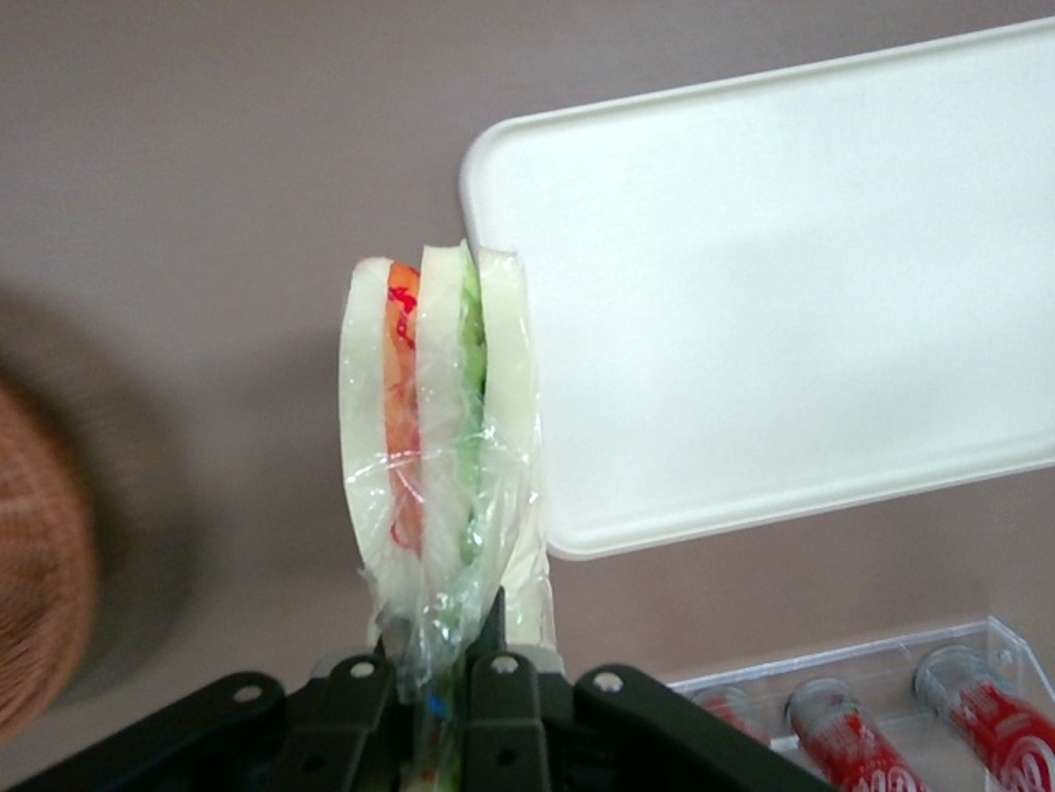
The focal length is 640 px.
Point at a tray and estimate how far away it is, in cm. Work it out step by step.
Position in the image: (793, 268)
Edges: (751, 76), (832, 507)
Apparent size = sqrt((832 - 751)^2 + (507 - 76)^2) = 439 px
Physical size ≈ 27.3 cm
Distance from the camera = focal length * physical size / apparent size = 640 * 27.3 / 439 = 39.8 cm
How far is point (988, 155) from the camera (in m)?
0.37
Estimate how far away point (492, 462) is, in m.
0.15
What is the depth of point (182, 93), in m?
0.34
